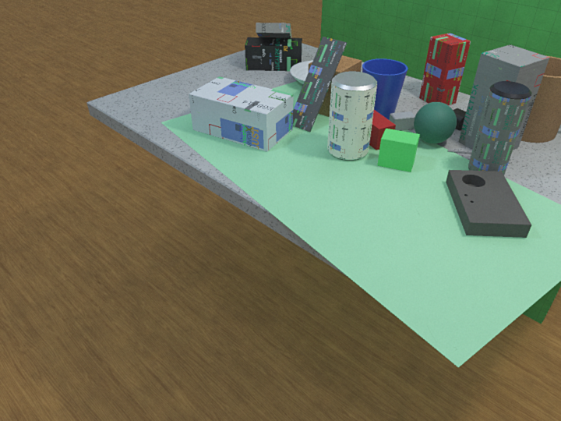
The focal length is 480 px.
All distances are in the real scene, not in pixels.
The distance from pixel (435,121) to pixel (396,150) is 94 mm.
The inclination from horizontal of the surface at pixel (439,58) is 90 deg.
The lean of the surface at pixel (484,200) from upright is 90 deg.
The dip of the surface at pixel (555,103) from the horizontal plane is 89 deg.
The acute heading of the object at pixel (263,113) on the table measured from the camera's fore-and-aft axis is 60 deg.
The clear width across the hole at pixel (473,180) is 32 mm.
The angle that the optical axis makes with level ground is 37 deg.
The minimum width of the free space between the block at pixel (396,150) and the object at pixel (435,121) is 45 mm.
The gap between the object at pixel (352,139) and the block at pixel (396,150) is 21 mm.
